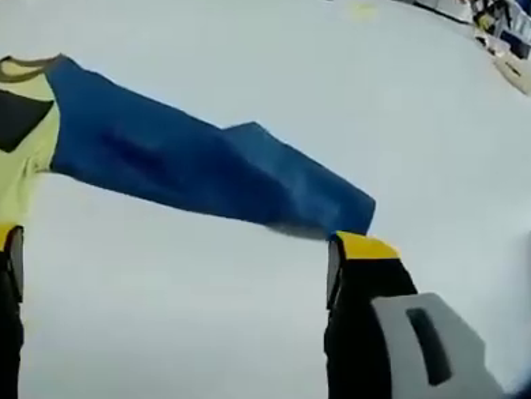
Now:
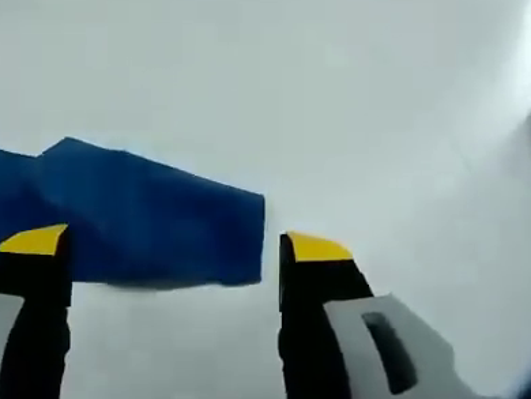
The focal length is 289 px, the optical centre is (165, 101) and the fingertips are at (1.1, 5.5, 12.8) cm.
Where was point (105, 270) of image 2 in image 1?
[266, 217]
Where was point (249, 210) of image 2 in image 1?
[365, 205]
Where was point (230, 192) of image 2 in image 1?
[356, 192]
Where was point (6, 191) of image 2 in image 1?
[187, 143]
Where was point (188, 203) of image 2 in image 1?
[331, 190]
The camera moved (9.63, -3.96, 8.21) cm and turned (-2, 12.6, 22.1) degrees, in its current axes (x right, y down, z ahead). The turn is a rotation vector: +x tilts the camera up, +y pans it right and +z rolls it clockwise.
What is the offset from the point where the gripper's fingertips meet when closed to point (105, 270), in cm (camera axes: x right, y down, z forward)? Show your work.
Same point in image 1: (266, 217)
Lens distortion: too large to triangulate
Depth ~ 13.7 cm
Right of the camera ~ -3.3 cm
Down from the camera ~ 9.3 cm
From the fingertips = (right, down, depth) - fingertips = (-3.3, 9.3, 13.7) - (1.1, 5.5, 12.8) = (-4.4, 3.8, 0.9) cm
Between the fingers? no
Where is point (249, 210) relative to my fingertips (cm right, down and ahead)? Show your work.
Same point in image 1: (365, 205)
Lens distortion: large, but it has little effect on this depth
With the camera's turn undone = (365, 205) rotated by (2, -12.6, -22.1) degrees = (301, 121)
Parallax in y = 121 - 210 = -89 px
Pixels from centre = 121 - 101 = 20 px
Depth = (focal length * move down - pixels from centre * move ahead) / parallax = (289 * (-3.96) - 20 * 8.21) / (-89) = (-1144.44 - 164.2) / (-89) = -1308.64 / (-89) = 14.7 cm
Right of the camera ~ 4.6 cm
Down from the camera ~ 6.0 cm
From the fingertips = (right, down, depth) - fingertips = (4.6, 6.0, 14.7) - (1.1, 5.5, 12.8) = (3.5, 0.5, 1.9) cm
Between the fingers? no
